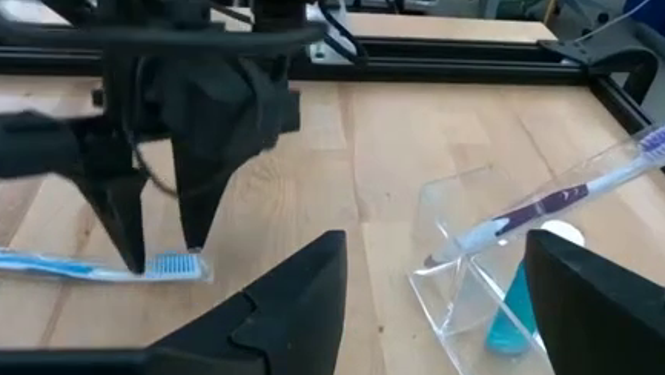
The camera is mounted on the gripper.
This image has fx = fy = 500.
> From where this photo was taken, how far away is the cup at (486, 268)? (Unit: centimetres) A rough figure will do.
35 centimetres
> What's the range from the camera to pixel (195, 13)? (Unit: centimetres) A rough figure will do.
26 centimetres
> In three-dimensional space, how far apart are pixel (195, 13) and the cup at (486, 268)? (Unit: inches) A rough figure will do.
10 inches
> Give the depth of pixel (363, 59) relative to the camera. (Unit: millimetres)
524 millimetres
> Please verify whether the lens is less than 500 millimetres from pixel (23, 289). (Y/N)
Y
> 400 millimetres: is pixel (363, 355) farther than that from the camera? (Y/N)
N
